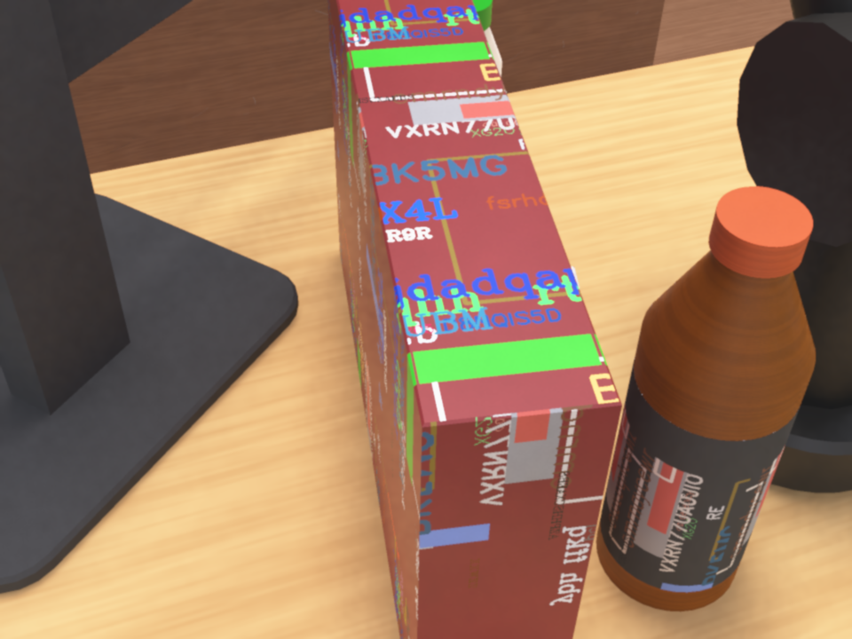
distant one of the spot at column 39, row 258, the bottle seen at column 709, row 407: the spot at column 39, row 258
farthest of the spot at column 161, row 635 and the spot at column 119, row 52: the spot at column 119, row 52
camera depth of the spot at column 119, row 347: 549 millimeters
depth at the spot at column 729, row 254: 355 millimeters
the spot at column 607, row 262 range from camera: 619 millimeters
